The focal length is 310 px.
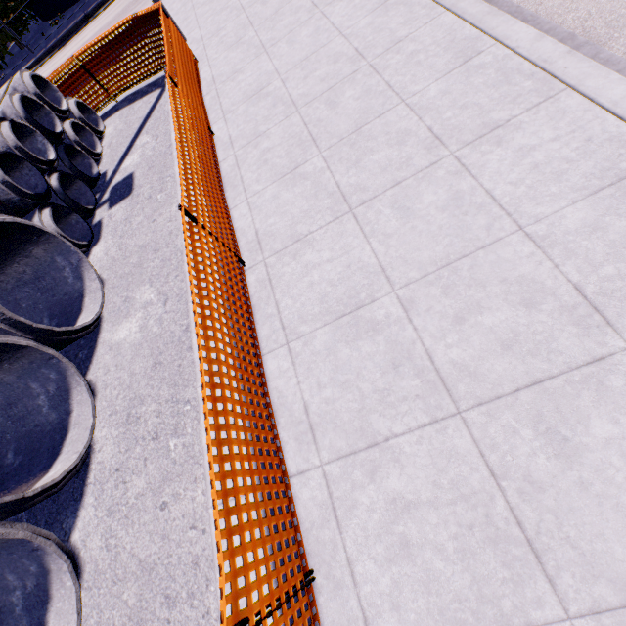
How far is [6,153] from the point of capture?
5531 millimetres

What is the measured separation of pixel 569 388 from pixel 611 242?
128 centimetres

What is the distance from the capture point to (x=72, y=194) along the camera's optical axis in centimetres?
707

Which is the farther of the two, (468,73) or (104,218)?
(104,218)

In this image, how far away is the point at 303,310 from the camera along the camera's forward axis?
3.48 meters

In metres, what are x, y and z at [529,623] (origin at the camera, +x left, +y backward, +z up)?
(-1.32, -1.91, -1.90)

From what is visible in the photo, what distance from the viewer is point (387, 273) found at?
3240 mm

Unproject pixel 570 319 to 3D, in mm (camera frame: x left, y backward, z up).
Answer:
(-2006, -2436, -49)

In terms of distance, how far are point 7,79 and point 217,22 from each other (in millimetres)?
21335

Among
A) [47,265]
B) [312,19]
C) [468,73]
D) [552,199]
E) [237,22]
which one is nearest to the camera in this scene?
[552,199]

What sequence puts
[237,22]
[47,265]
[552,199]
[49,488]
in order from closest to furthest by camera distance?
1. [552,199]
2. [49,488]
3. [47,265]
4. [237,22]

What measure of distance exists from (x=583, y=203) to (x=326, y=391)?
111 inches

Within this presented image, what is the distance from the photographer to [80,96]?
8.91 metres

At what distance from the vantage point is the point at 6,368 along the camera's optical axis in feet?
13.9

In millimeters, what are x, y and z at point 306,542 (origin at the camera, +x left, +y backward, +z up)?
(52, -2576, -1888)

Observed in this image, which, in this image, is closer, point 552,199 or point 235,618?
point 235,618

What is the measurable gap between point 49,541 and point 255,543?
2.92 metres

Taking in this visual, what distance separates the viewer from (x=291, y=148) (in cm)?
472

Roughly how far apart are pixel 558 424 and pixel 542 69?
3.75 m

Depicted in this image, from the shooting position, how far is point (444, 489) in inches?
92.1

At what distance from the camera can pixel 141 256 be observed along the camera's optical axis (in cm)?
550

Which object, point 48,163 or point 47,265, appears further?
point 48,163

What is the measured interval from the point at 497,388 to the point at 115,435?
4461 millimetres
